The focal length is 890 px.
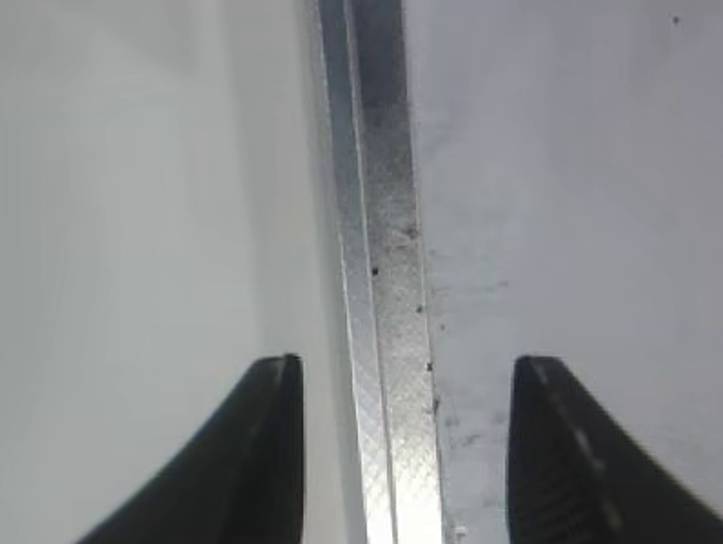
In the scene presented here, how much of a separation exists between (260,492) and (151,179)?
0.10 m

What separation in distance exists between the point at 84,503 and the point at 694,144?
5.77 inches

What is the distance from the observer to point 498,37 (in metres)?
0.17

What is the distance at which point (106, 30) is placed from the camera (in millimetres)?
165

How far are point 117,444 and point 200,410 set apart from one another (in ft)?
0.06

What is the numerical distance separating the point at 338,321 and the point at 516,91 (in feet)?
0.20

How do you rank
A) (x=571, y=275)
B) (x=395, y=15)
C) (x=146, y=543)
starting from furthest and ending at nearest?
1. (x=571, y=275)
2. (x=395, y=15)
3. (x=146, y=543)

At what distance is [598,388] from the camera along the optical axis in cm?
19.7

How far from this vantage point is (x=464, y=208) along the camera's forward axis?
0.18 metres

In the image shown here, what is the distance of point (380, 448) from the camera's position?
19.5 centimetres

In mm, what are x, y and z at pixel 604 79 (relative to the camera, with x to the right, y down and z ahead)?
(49, -39, 176)

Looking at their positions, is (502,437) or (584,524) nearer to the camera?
(584,524)

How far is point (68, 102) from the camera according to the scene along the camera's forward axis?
6.60 inches

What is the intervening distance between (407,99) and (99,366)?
0.08 meters

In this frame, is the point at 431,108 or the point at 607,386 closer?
the point at 431,108

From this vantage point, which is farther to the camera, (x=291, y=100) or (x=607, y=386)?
(x=607, y=386)

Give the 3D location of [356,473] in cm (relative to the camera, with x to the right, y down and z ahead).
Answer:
(-0.1, 4.3, 19.9)

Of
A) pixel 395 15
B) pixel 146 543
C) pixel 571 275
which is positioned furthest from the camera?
pixel 571 275

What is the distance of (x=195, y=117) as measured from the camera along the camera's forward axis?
17.2cm

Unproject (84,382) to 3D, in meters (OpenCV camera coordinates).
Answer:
(-0.055, 0.022, 0.185)

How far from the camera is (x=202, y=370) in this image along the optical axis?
0.19 metres

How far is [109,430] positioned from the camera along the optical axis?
189mm

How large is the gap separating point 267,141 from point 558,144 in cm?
5.9
